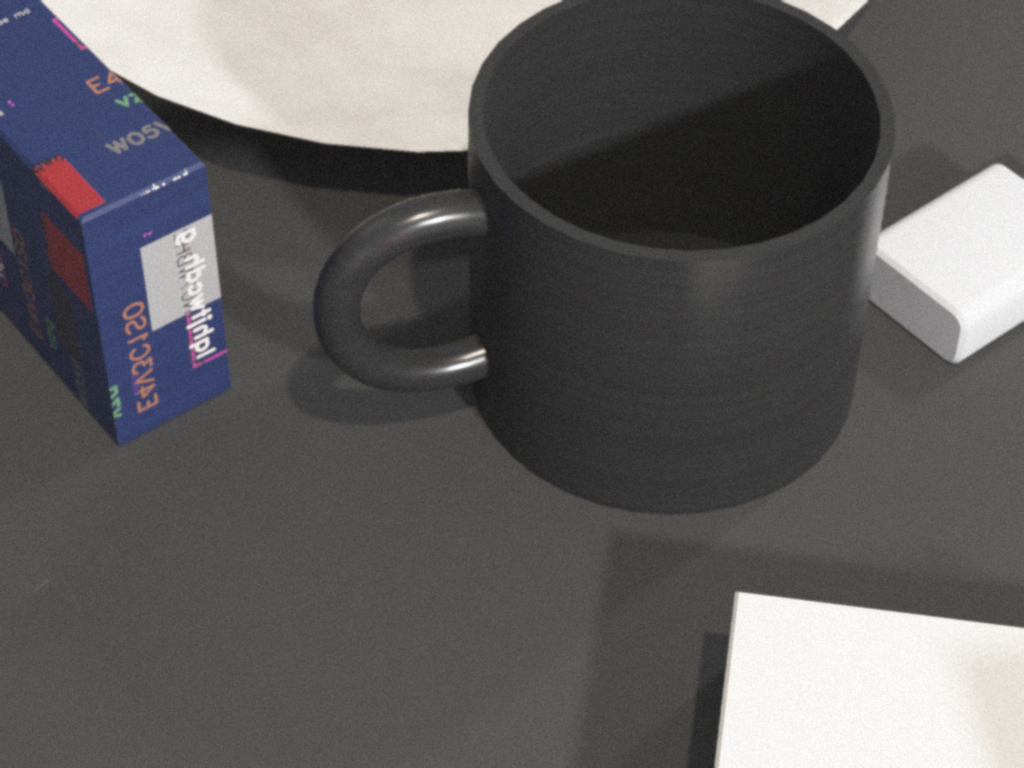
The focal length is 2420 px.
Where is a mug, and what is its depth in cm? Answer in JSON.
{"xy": [636, 326], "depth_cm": 48.4}
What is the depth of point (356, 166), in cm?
60.1
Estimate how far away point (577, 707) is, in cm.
49.1
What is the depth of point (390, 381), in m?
0.520
